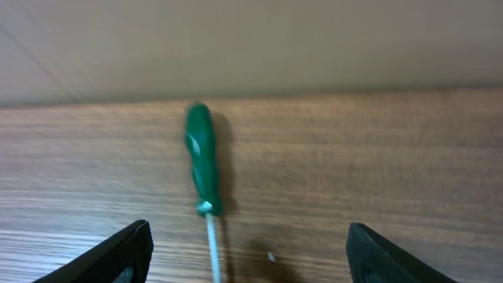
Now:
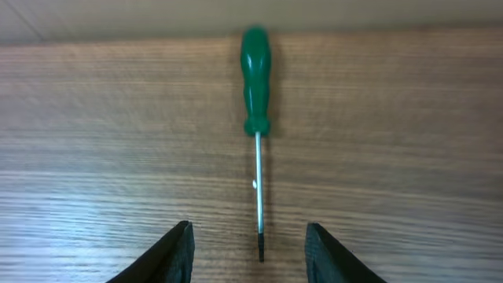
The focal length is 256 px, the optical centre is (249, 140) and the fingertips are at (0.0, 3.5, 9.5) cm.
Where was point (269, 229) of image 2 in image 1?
out of view
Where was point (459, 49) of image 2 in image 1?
[487, 111]
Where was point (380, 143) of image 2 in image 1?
[409, 212]
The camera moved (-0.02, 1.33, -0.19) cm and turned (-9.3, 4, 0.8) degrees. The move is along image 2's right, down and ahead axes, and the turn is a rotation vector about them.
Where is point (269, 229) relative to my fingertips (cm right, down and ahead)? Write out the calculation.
Match in image 1: out of view, so can't triangulate
Estimated depth ≈ 13.1 cm
Right of the camera = (x − centre x) × depth ÷ focal length = (269 − 249) × 13.1 ÷ 256 = 1.0 cm
Down from the camera = (y − centre y) × depth ÷ focal length = (229 − 140) × 13.1 ÷ 256 = 4.6 cm
Offset = (right, down, depth) − fingertips = (1.0, 4.6, 13.1) − (0.0, 3.5, 9.5) = (1.0, 1.1, 3.6) cm
Would the fingertips close on that exact spot? no
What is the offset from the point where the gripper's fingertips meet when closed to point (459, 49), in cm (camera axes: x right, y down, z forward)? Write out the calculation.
Match in image 1: (487, 111)
Lens distortion: small
With the camera's turn undone = (487, 111) rotated by (9.3, -4, -0.8) degrees = (462, 68)
Disparity in y = 68 − 49 = 19 px
Pixels from centre = 68 − 140 = -72 px
Depth = (focal length × move down − pixels from centre × move ahead) ÷ disparity = (256 × 1.33 − (-72) × (-0.19)) ÷ 19 = (340.48 − 13.68) ÷ 19 = 326.8 ÷ 19 = 17.2 cm
Right of the camera ≈ 14.3 cm
Down from the camera ≈ -6.2 cm
Offset = (right, down, depth) − fingertips = (14.3, -6.2, 17.2) − (0.0, 3.5, 9.5) = (14.3, -9.7, 7.7) cm
Would the fingertips close on that exact spot? no
